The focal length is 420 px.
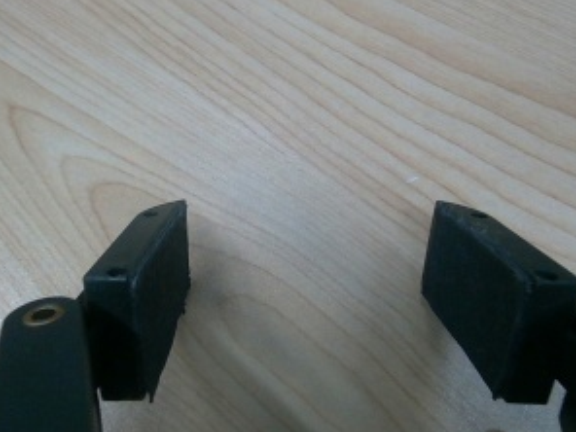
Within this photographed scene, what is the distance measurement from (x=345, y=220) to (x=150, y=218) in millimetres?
57

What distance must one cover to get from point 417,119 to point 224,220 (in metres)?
0.071

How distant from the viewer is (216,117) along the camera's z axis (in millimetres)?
137

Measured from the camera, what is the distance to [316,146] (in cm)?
13.3

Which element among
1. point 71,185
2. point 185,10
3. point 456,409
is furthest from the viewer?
point 185,10

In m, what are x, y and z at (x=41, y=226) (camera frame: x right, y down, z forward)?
(-0.070, 0.003, 0.117)

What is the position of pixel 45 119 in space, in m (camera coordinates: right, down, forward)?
(-0.080, -0.032, 0.134)

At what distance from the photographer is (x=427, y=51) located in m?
0.155

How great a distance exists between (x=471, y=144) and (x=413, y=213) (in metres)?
0.033

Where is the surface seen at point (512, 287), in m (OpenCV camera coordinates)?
(0.036, 0.011, 0.070)

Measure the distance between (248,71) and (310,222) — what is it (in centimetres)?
6.3

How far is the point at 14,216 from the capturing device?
11.8 centimetres

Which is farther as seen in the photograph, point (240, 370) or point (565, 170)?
point (565, 170)

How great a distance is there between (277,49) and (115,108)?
6.1 centimetres

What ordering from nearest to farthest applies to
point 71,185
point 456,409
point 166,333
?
point 166,333
point 456,409
point 71,185

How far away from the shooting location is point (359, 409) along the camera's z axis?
9.8cm

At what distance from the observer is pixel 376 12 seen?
16.5cm

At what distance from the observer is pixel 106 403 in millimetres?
87

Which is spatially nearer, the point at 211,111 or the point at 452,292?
the point at 452,292

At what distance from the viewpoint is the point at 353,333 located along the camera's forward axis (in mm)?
106

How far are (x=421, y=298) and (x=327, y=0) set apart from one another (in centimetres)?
12.2

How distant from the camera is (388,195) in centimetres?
12.5
